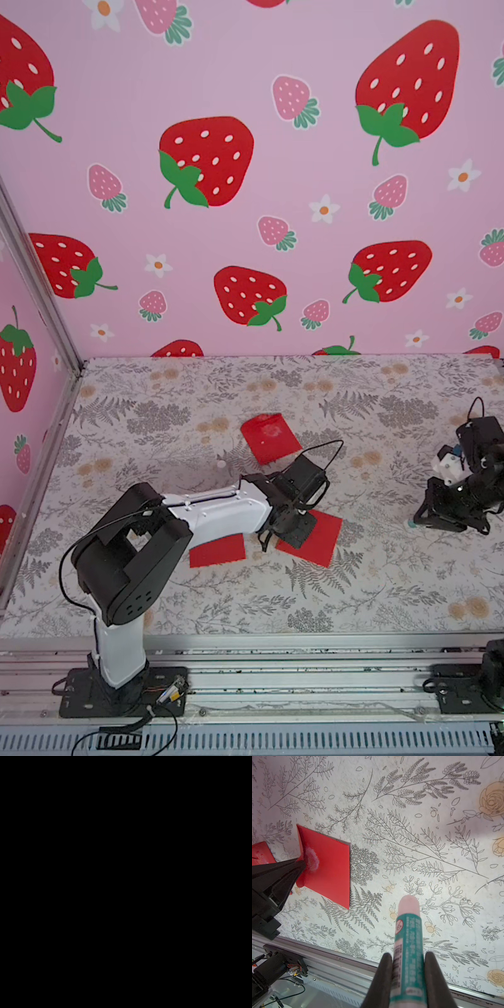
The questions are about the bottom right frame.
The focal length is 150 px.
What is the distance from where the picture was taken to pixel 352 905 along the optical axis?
0.26 m

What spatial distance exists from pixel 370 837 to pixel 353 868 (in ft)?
0.18

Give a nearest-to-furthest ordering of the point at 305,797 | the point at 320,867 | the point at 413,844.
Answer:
the point at 413,844 < the point at 305,797 < the point at 320,867

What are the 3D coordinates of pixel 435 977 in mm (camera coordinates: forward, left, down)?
(69, -28, 42)

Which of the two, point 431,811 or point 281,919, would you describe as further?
point 281,919

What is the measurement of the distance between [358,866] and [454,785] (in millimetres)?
149

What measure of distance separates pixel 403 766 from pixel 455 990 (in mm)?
274

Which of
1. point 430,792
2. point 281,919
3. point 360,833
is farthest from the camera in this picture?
point 281,919

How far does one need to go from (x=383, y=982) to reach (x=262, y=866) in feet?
0.75

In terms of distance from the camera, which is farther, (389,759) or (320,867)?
(320,867)

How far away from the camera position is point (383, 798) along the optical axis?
165 millimetres

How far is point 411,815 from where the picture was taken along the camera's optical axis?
0.15 metres

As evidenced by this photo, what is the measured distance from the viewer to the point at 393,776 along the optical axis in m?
0.15

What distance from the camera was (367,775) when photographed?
0.17 m

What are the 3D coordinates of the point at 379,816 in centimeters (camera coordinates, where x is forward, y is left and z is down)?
(17.7, -0.3, -7.1)

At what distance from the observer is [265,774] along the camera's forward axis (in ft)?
0.85

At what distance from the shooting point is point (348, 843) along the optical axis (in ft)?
0.72

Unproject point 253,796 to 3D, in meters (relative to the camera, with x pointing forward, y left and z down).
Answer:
(0.297, 0.204, -0.135)

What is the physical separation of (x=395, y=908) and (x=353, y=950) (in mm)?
147

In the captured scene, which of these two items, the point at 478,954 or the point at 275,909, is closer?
the point at 478,954

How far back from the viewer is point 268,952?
0.53 meters

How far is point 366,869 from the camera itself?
218 millimetres

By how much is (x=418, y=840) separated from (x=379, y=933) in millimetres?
155
